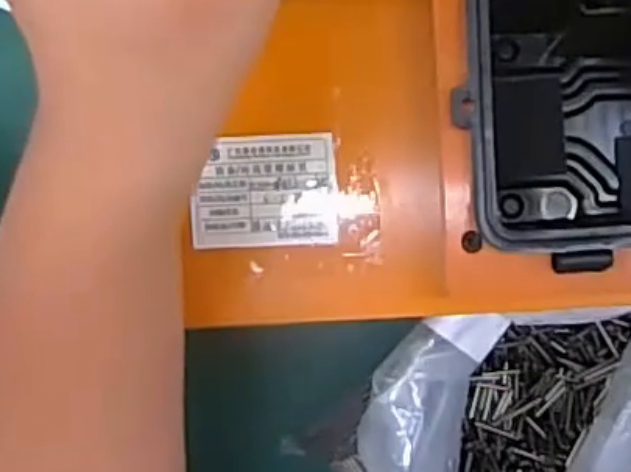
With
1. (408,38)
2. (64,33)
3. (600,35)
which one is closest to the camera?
(64,33)

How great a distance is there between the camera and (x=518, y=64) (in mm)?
371

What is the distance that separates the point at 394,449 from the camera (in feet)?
1.161

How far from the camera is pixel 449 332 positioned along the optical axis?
35.4 cm

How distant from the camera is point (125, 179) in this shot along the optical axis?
24.7 centimetres

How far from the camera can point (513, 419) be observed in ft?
1.256

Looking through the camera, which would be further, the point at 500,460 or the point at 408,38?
the point at 500,460

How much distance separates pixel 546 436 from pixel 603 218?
9.8cm

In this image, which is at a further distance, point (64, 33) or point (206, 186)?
point (206, 186)

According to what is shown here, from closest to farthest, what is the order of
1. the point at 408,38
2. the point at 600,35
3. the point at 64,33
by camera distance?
the point at 64,33 < the point at 408,38 < the point at 600,35

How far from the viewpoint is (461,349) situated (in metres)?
0.357

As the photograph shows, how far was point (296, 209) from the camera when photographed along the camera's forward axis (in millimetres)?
336

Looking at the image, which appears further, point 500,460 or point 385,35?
point 500,460

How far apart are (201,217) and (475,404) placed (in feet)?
0.467

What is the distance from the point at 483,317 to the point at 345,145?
0.091 metres

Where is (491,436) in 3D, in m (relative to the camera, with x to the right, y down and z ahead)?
(0.077, 0.088, 0.380)

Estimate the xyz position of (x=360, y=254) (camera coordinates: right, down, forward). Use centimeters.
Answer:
(1.7, 0.7, 33.4)

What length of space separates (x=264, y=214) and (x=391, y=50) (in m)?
0.076

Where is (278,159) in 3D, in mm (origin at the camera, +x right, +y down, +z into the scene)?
(-13, -28, 336)

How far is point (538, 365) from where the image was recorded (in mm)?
380

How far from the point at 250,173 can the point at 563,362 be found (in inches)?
6.21

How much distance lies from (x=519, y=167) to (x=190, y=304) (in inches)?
5.70

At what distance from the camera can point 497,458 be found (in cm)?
37.8
